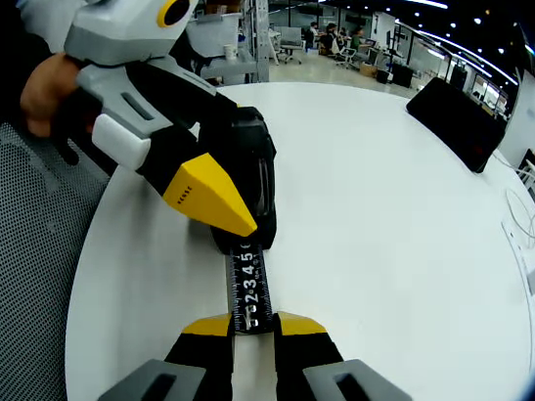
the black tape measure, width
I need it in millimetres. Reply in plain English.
Maybe 22mm.
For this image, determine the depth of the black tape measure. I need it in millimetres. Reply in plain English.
Close to 116mm.
